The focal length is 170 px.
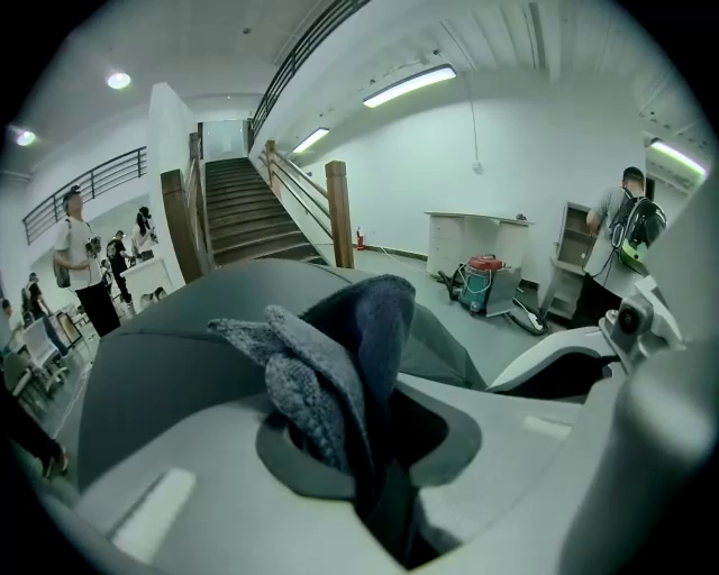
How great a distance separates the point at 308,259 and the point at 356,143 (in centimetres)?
235.9

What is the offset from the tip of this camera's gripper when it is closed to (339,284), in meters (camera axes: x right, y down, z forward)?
(-0.038, -0.060, 0.119)

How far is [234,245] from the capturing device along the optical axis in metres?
1.702

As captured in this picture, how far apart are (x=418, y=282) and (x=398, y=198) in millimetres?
1435

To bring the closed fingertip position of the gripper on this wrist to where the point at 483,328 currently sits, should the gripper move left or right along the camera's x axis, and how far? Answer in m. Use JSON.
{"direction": "right", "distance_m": 0.883}

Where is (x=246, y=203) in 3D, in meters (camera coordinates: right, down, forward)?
(-1.812, -1.355, 2.217)

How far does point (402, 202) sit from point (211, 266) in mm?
2603

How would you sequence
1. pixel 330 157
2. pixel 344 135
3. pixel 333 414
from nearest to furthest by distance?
pixel 333 414
pixel 344 135
pixel 330 157

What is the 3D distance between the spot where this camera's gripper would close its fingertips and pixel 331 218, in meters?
1.738

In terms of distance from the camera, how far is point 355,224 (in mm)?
3246

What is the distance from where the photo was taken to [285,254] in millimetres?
1859

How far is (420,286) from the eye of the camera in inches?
69.41

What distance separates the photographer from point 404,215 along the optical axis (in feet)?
8.019

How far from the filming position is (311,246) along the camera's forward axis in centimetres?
207.2

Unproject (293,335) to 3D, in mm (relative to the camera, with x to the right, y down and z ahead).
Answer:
(-31, 21, 73)

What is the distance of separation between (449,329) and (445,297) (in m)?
0.476

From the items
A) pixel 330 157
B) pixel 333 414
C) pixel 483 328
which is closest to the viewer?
pixel 333 414

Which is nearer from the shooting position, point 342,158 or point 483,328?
point 483,328

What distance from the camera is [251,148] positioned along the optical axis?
316.6 centimetres

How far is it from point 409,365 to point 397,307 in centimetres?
12.4

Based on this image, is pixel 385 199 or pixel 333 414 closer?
pixel 333 414

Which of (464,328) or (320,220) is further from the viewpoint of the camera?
(320,220)

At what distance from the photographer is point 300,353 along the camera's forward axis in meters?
0.071

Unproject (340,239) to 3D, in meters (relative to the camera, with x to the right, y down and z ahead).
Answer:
(-0.211, -0.509, 1.687)

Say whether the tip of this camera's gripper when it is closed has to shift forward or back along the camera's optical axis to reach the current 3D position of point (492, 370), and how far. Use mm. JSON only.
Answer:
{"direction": "forward", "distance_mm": 668}

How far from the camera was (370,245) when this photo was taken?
3.199 m

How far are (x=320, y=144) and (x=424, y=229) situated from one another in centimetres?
300.1
